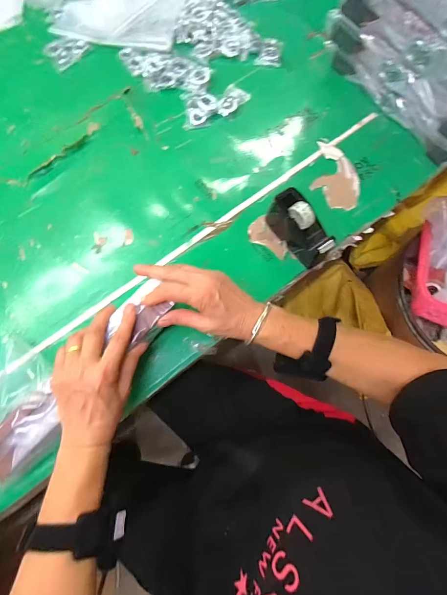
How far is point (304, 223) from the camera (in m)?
0.45
